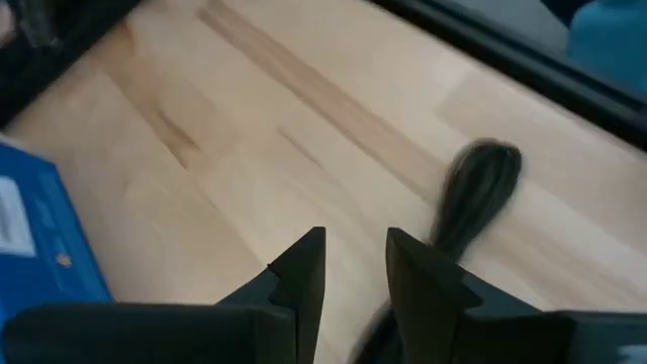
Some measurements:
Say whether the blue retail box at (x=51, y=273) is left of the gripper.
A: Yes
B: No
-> A
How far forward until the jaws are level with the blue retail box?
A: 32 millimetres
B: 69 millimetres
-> B
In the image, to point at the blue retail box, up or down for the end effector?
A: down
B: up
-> A
